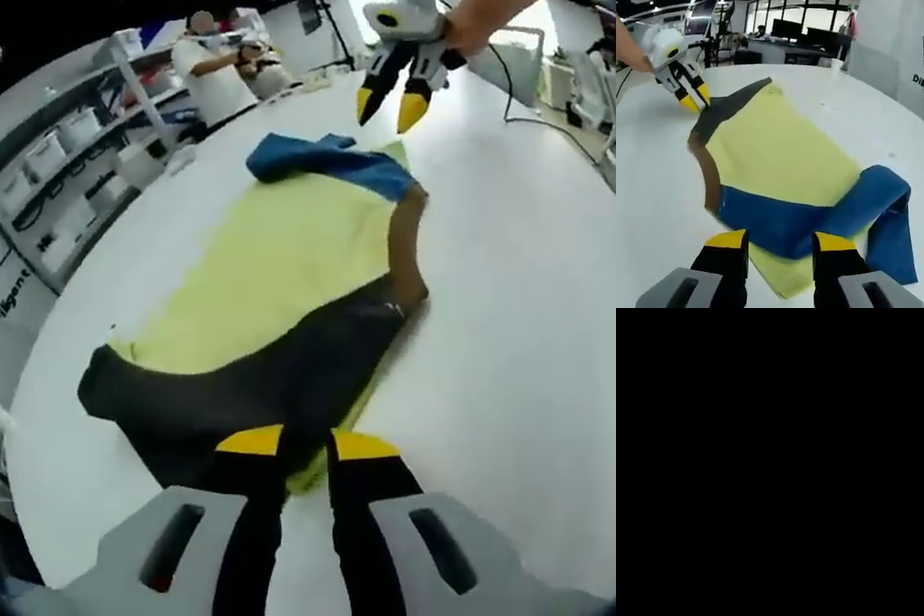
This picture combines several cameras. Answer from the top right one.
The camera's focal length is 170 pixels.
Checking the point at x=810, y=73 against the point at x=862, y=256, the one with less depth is the point at x=862, y=256.
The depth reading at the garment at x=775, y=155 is 253 millimeters.
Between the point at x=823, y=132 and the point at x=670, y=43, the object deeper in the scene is the point at x=823, y=132.
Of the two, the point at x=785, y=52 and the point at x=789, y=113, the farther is the point at x=785, y=52.
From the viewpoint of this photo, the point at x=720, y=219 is 171 millimeters away.
